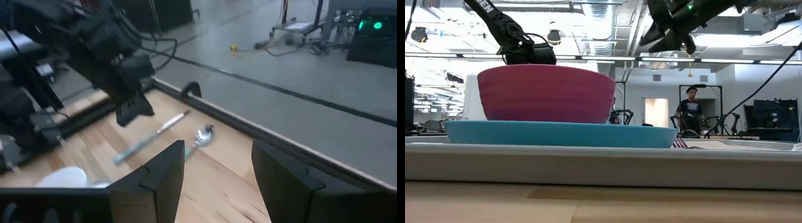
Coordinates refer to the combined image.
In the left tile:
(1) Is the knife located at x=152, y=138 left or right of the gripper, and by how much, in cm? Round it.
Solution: It's 13 cm to the left.
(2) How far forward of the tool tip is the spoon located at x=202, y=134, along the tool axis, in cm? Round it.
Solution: Roughly 32 cm ahead of the tips.
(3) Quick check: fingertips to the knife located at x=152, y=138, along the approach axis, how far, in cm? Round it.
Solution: About 35 cm, forward only.
